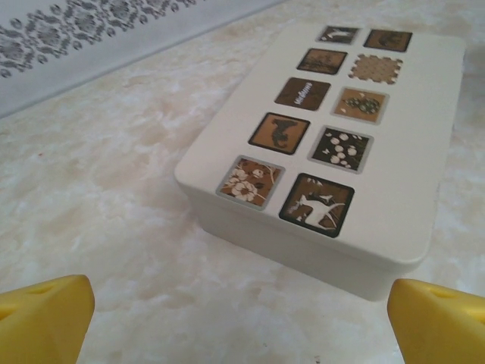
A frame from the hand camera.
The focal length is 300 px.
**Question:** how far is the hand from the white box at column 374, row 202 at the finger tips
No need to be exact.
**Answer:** 13 cm

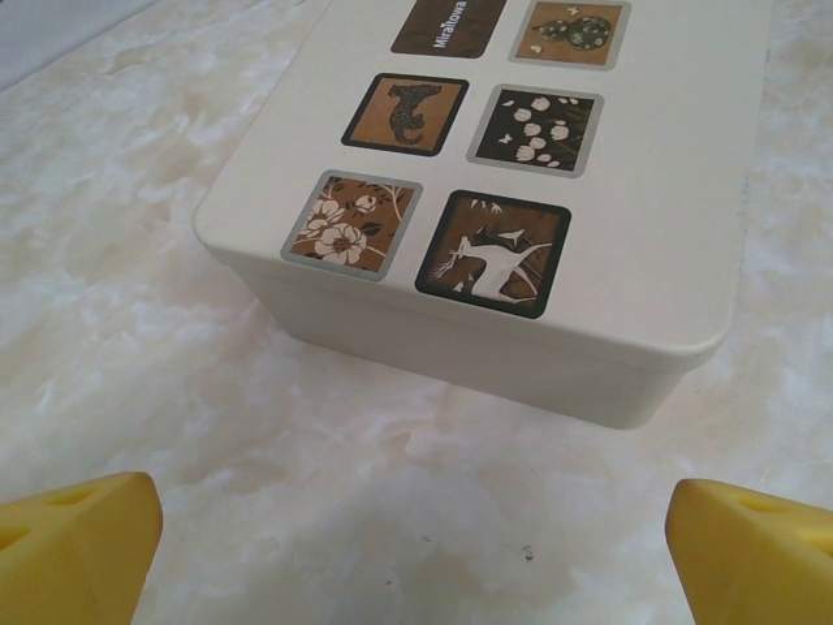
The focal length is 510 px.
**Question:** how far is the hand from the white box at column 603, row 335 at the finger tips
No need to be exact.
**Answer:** 7 cm

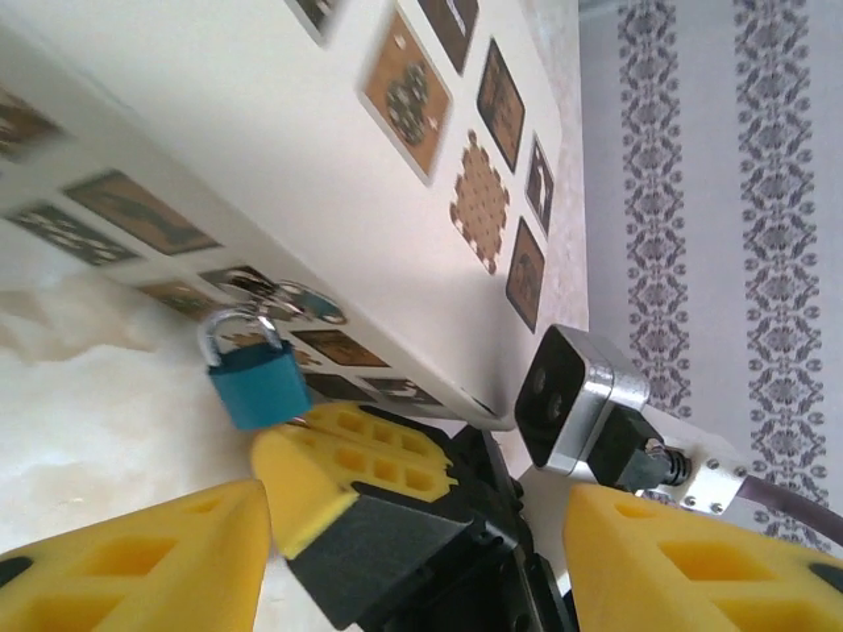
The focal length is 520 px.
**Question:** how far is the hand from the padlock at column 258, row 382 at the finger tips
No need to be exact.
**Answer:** 7 cm

